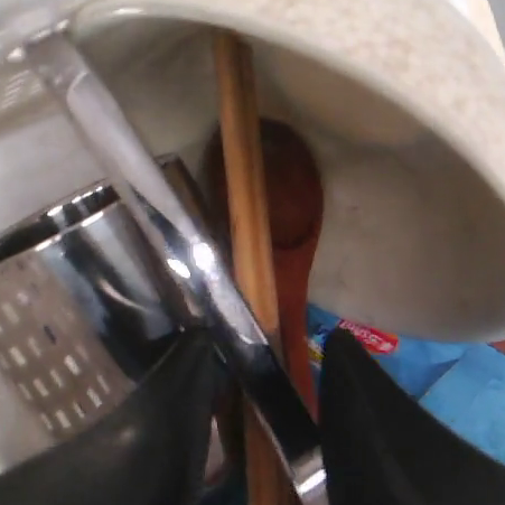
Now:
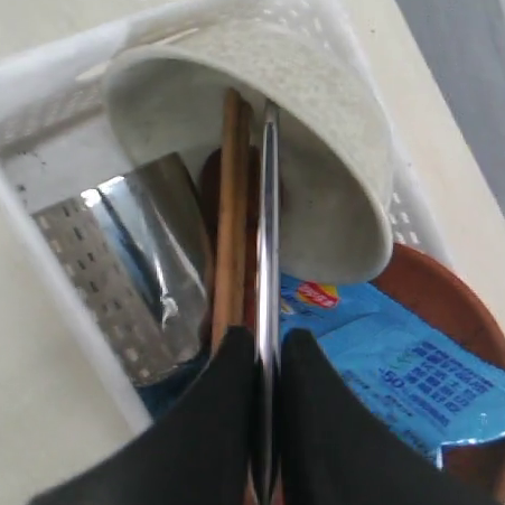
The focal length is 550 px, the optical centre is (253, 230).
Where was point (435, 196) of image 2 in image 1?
hidden
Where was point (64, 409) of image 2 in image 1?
out of view
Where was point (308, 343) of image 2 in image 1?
on the gripper
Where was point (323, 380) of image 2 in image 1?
on the gripper
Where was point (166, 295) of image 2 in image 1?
moved
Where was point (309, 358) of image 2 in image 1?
on the gripper
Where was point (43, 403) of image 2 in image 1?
out of view
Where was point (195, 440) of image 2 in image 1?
on the gripper
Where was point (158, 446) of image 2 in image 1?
on the gripper
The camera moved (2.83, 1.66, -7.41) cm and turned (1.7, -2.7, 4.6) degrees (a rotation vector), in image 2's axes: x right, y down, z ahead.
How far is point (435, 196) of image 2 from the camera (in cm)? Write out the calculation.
Same point in image 1: hidden, so can't triangulate
Depth by eye ≈ 38.1 cm
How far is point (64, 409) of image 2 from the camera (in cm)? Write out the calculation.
Same point in image 1: out of view, so can't triangulate
Depth by eye ≈ 24.8 cm
